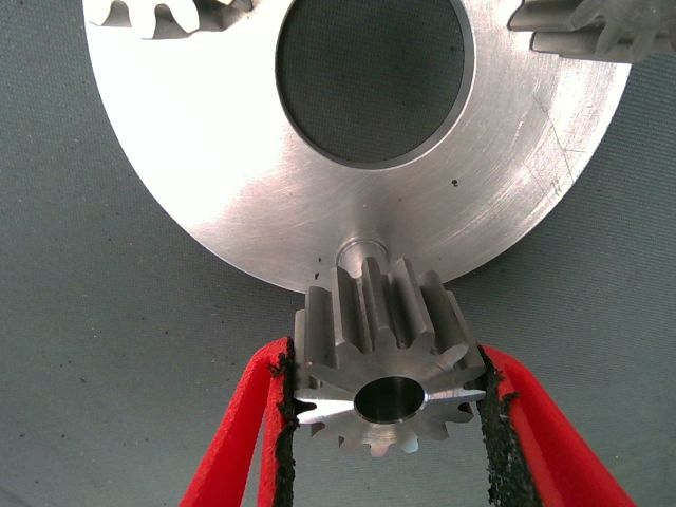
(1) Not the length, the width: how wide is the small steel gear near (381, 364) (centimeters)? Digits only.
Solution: 3.8
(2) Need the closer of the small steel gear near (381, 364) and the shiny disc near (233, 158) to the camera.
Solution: small steel gear
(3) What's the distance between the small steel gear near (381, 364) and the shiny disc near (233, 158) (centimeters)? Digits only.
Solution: 6.7
